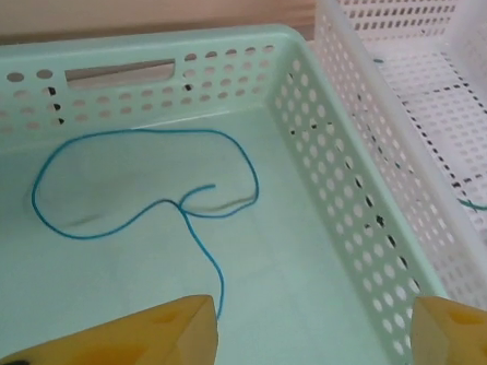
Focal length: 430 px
<question>Tell the distance of the fingers tips to the white basket at (478, 96).</question>
<answer>44.6 cm</answer>
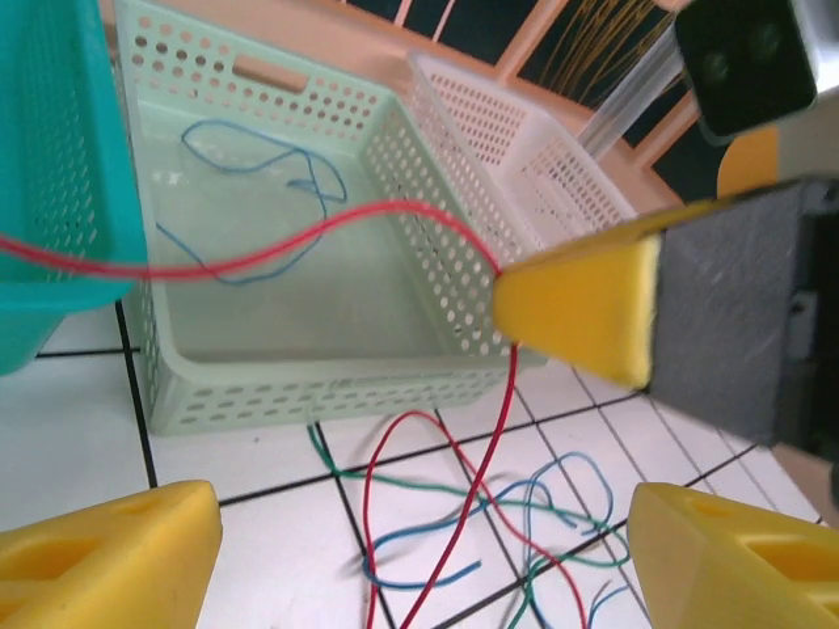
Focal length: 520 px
<question>Tell the distance of the fingers tips to the teal basket at (68, 186).</question>
<answer>26.3 cm</answer>
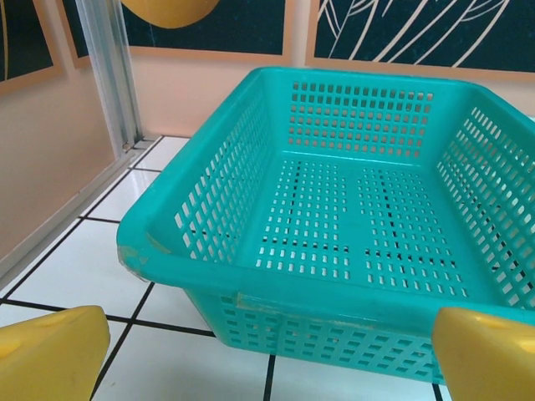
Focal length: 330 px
<question>Tell the distance of the fingers tips to the teal basket at (338, 206).</question>
<answer>26.0 cm</answer>
